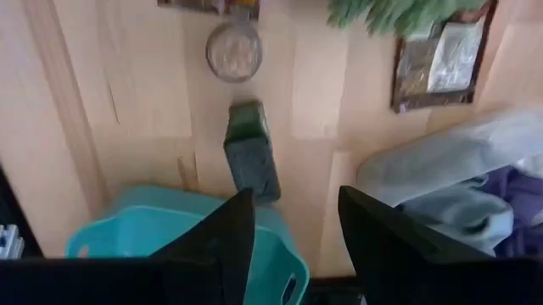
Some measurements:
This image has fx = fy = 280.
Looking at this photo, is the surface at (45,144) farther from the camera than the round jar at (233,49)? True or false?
True.

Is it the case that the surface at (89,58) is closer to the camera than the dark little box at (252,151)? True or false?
False.

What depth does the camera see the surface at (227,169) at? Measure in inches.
11.4 inches.

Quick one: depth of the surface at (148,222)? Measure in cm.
31.0 centimeters.

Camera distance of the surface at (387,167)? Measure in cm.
26.6 centimeters.

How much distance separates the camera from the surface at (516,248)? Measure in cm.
22.1 centimeters.

